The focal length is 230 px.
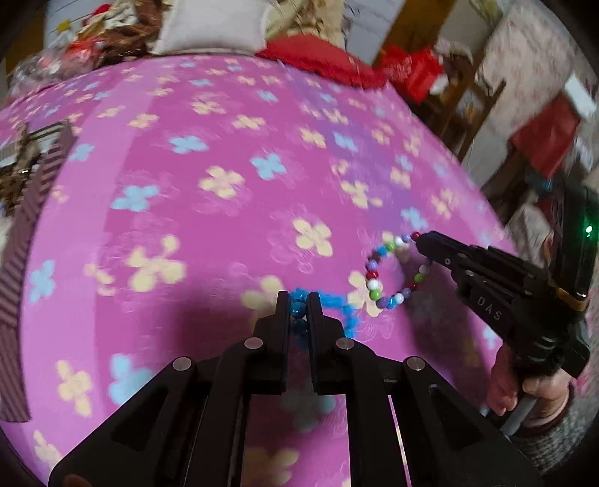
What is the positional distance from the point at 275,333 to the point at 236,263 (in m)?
0.095

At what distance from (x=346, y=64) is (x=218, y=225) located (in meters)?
0.633

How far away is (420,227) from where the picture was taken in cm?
26.4

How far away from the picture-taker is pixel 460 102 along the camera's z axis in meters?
0.778

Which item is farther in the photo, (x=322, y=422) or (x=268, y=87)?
(x=268, y=87)

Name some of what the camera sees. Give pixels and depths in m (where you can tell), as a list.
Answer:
- striped box (34, 210)
- blue bracelet (339, 305)
- bed (232, 240): 0.177 m

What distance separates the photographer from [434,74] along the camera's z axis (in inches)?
30.56

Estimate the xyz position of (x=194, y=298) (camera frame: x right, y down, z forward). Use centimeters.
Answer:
(-7.0, 3.6, 14.5)

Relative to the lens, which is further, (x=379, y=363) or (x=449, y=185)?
(x=449, y=185)

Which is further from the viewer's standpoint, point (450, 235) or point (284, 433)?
point (450, 235)

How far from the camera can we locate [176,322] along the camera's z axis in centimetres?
13.2

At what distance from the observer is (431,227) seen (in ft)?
0.897

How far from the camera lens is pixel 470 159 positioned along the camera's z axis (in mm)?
1134

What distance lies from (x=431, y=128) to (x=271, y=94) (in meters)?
1.000

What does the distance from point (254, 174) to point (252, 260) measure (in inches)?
3.81

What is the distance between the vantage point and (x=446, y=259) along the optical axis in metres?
0.151

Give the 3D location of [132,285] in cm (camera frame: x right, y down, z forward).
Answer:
(-11.7, 2.9, 13.3)

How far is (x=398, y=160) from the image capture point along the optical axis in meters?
0.347
